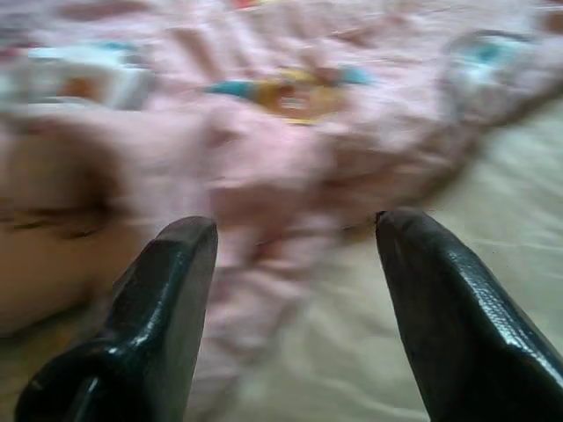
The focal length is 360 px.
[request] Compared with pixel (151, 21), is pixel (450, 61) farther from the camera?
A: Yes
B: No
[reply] B
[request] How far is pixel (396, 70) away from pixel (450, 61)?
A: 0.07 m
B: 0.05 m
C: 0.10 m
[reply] B
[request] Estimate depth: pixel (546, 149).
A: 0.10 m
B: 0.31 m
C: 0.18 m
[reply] B
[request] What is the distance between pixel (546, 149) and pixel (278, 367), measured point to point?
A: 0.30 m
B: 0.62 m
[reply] A
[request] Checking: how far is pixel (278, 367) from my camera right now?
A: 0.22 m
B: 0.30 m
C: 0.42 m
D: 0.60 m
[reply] A
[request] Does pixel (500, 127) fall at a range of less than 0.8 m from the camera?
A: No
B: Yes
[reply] B
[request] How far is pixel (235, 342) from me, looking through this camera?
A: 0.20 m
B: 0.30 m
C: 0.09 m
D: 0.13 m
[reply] A
